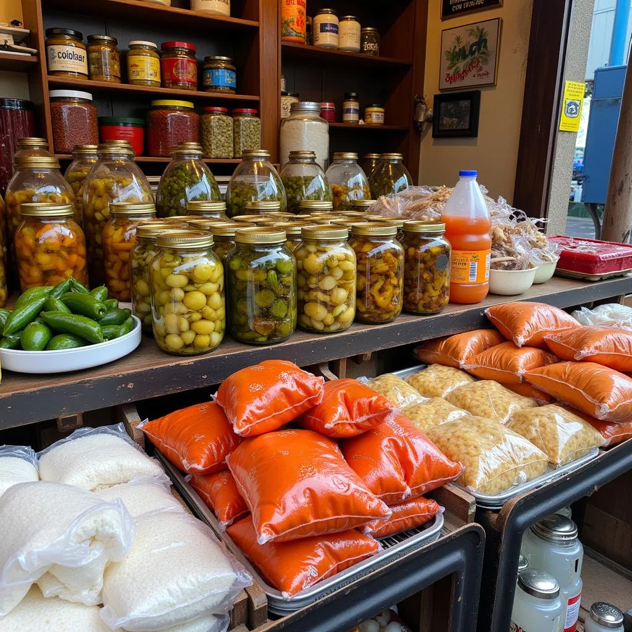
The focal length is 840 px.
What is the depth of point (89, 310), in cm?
119.2
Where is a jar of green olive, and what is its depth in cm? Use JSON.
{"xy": [187, 293], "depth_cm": 118.6}
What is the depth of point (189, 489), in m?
1.13
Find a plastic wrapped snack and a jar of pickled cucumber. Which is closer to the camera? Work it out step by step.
Plastic wrapped snack: pixel (489, 453), depth ≈ 118.0 cm
Jar of pickled cucumber: pixel (107, 191), depth ≈ 142.8 cm
Depths: 118.0 < 142.8
Answer: plastic wrapped snack
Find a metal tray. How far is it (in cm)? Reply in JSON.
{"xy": [327, 584], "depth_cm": 99.0}
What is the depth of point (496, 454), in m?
1.18
